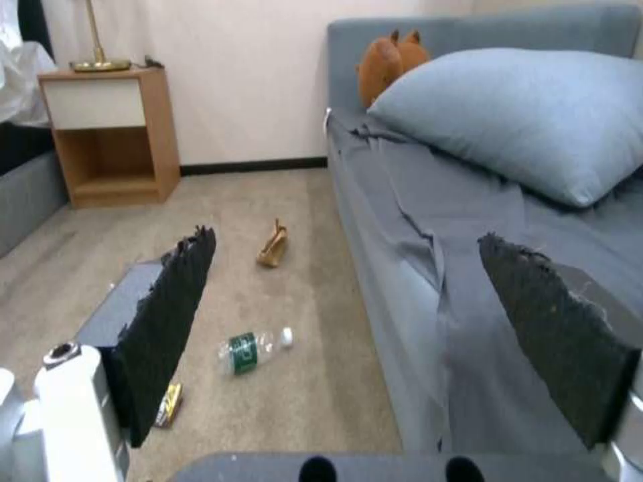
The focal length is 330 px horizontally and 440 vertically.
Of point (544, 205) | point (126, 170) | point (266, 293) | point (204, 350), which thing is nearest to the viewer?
point (544, 205)

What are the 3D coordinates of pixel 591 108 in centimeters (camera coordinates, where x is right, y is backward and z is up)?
(52.3, -63.2, 19.6)

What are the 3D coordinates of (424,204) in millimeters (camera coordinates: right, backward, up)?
(200, -637, 55)

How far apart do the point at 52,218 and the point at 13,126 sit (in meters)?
0.297

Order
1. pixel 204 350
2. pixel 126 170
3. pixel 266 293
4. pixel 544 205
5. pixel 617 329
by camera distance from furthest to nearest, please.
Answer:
pixel 126 170 > pixel 266 293 > pixel 204 350 > pixel 544 205 > pixel 617 329

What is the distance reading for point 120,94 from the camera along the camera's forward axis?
135.9cm

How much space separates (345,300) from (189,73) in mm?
1299

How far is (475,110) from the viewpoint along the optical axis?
2.522 feet

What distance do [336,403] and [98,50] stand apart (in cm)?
152.7

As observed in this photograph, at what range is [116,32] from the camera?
159.9 cm

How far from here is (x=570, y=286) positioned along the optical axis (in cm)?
8.6

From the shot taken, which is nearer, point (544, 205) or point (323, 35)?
point (544, 205)

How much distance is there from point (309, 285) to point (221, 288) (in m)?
0.280

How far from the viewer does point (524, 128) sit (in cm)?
66.8

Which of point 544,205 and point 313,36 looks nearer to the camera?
point 544,205

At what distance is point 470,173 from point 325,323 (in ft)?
1.559

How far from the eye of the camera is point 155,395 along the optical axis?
82mm

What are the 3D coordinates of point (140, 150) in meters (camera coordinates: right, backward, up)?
(-0.951, -1.688, 0.357)

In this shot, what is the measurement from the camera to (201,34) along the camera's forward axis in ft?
5.381

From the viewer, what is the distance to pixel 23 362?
31.31 inches

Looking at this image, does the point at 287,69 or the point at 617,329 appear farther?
the point at 287,69

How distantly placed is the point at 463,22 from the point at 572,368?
180.0 cm

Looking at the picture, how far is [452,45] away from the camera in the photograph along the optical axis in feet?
5.233
